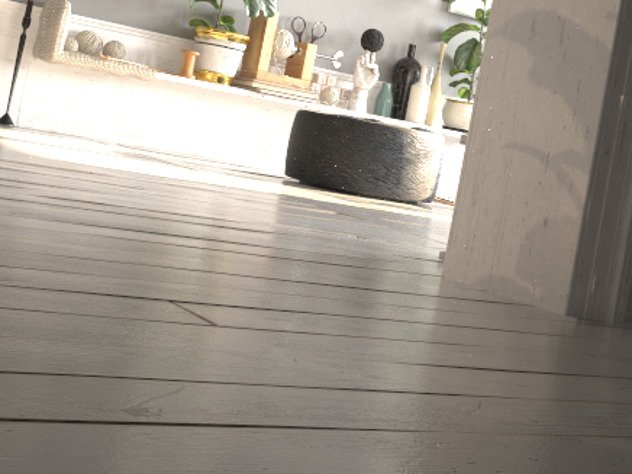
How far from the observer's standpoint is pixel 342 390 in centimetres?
143

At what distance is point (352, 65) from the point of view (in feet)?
24.0

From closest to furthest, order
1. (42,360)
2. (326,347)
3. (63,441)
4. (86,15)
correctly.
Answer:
1. (63,441)
2. (42,360)
3. (326,347)
4. (86,15)

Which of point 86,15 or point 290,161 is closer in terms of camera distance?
point 290,161

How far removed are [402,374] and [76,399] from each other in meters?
0.51

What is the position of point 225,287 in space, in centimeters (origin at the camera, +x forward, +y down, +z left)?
(207, 8, 14)

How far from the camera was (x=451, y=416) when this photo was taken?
1.40 metres

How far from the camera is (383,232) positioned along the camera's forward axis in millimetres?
3847

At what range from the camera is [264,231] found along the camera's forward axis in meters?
3.17

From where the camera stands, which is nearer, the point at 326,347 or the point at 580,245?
the point at 326,347

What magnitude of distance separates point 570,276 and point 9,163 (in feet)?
6.55

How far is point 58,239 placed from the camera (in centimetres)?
229

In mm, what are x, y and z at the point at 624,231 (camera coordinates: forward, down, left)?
(2536, -9, -612)

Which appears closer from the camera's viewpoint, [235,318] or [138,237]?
[235,318]

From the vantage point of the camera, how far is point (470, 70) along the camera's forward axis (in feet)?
24.0

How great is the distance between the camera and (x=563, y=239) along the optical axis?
8.34ft

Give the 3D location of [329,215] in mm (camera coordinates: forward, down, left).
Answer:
(4214, -72, -46)

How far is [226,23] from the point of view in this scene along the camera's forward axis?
6.65 meters

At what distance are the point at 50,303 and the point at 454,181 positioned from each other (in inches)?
247

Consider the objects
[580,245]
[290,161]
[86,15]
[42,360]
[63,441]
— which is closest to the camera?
[63,441]

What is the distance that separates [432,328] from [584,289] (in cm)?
61

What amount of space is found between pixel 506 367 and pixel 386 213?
10.0ft

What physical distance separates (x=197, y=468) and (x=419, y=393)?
0.50 m
